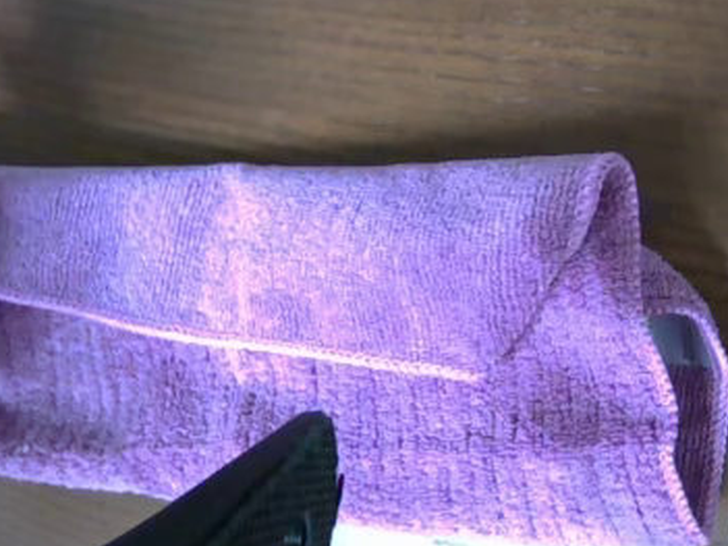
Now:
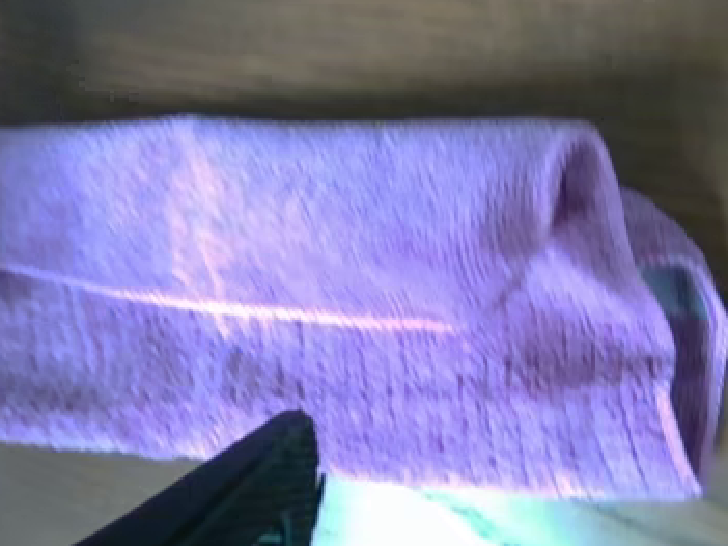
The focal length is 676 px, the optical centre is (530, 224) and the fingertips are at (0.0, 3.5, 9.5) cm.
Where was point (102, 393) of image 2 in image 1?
[117, 434]
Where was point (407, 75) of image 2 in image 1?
[420, 128]
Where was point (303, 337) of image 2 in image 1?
[318, 384]
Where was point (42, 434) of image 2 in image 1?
[56, 473]
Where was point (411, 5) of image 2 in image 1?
[426, 60]
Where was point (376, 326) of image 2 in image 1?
[391, 372]
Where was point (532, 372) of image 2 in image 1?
[537, 429]
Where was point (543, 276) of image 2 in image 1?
[552, 327]
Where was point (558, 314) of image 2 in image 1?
[564, 370]
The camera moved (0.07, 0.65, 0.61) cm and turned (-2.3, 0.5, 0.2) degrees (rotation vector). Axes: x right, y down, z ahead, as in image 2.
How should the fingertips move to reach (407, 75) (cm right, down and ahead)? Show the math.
In image 1: (420, 128)
Lens distortion: small
Without the rotation = (420, 128) rotated by (2.3, -0.5, -0.2) degrees = (413, 100)
Shift in y = 100 - 75 = 25 px
Pixels from centre = 100 - 224 = -124 px
Depth = (focal length * move down - pixels from centre * move ahead) / shift = (676 * 0.65 - (-124) * 0.61) / 25 = (439.4 - (-75.64)) / 25 = 515.04 / 25 = 20.6 cm
Right of the camera = (x - centre x) * depth / focal length = (407 - 530) * 20.6 / 676 = -3.7 cm
Down from the camera = (y - centre y) * depth / focal length = (75 - 224) * 20.6 / 676 = -4.5 cm
From the fingertips = (right, down, depth) - fingertips = (-3.7, -4.5, 20.6) - (0.0, 3.5, 9.5) = (-3.7, -8.0, 11.1) cm
Between the fingers? no
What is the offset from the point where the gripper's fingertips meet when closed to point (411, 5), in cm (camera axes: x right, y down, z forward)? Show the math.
In image 1: (426, 60)
Lens distortion: small
Without the rotation = (426, 60) rotated by (2.3, -0.5, -0.2) degrees = (418, 31)
Shift in y = 31 - 5 = 26 px
Pixels from centre = 31 - 224 = -193 px
Depth = (focal length * move down - pixels from centre * move ahead) / shift = (676 * 0.65 - (-193) * 0.61) / 26 = (439.4 - (-117.73)) / 26 = 557.13 / 26 = 21.4 cm
Right of the camera = (x - centre x) * depth / focal length = (411 - 530) * 21.4 / 676 = -3.8 cm
Down from the camera = (y - centre y) * depth / focal length = (5 - 224) * 21.4 / 676 = -6.9 cm
From the fingertips = (right, down, depth) - fingertips = (-3.8, -6.9, 21.4) - (0.0, 3.5, 9.5) = (-3.8, -10.4, 11.9) cm
Between the fingers? no
